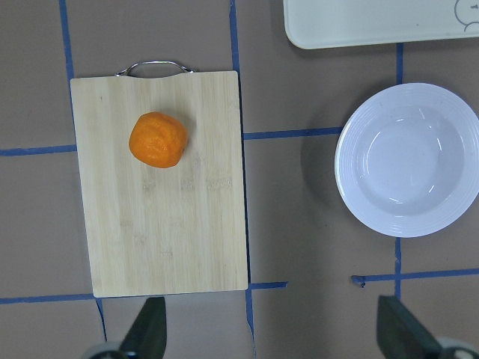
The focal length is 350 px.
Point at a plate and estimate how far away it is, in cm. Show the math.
Location: (406, 160)
Edge pixels: (406, 84), (406, 236)
Size in the image = 236 − 84 = 152 px
Real size ≈ 22.0 cm
Distance = focal length × real size / size in the image = 350 × 22.0 / 152 = 50.7 cm
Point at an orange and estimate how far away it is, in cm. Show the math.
Location: (159, 138)
Edge pixels: (134, 128), (183, 152)
Size in the image = √((183 − 134)² + (152 − 128)²) = 55 px
Real size ≈ 6.9 cm
Distance = focal length × real size / size in the image = 350 × 6.9 / 55 = 43.9 cm
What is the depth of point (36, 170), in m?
0.523
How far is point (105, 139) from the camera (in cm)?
51.0
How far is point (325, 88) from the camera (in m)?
0.513
